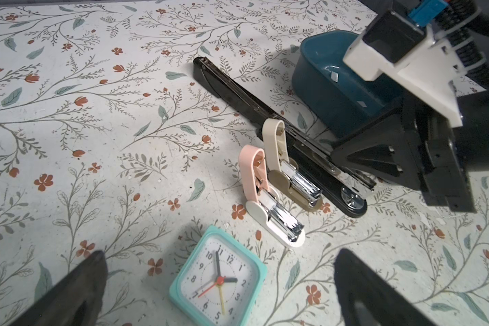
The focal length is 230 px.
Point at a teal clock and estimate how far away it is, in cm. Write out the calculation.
Pixel: (218, 282)
Endpoints: (185, 263), (253, 305)
Size in pixels = sqrt((253 - 185)^2 + (305 - 263)^2) = 80 px
True size: about 6.0 cm
Distance from the camera = focal length * true size / size in pixels = 230 * 6.0 / 80 = 17.2 cm
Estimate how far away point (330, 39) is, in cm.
38.5
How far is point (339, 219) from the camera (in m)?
0.26
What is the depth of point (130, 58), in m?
0.36
